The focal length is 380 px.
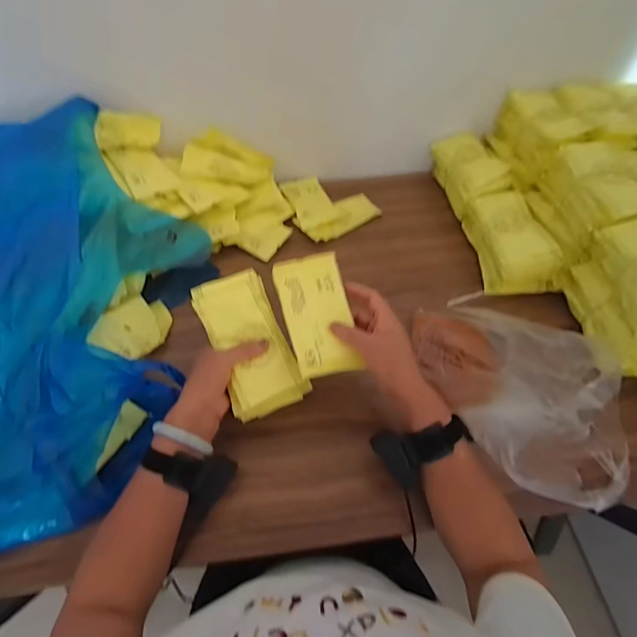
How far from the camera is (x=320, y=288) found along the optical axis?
1.619 ft

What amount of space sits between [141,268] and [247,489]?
0.382 metres

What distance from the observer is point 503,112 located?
0.758 metres

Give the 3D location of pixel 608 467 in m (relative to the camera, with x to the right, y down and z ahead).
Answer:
(0.368, 0.188, 0.483)

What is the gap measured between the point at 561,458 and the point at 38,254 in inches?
29.92

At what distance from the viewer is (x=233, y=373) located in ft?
1.563

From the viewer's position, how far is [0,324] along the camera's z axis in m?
0.492

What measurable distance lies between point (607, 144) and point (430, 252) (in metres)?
0.334

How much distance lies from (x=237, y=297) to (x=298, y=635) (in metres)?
0.350

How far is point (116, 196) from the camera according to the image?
0.610 metres

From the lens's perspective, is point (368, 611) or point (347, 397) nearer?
point (368, 611)

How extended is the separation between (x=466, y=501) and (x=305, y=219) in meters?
0.548

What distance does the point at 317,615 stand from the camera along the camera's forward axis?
0.341m

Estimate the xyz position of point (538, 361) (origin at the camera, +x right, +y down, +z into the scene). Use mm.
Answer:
(304, 59, 525)

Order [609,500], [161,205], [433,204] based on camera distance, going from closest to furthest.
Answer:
[609,500] → [161,205] → [433,204]

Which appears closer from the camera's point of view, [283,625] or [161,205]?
[283,625]

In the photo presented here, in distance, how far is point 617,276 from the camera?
0.523 meters

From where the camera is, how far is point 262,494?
19.17 inches

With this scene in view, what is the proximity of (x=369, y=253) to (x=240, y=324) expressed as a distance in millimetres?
346

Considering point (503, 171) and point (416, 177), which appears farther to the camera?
point (416, 177)

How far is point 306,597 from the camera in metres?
0.359

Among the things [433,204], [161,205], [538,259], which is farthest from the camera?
[433,204]

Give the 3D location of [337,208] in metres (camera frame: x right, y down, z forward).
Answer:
(0.040, -0.224, 0.777)
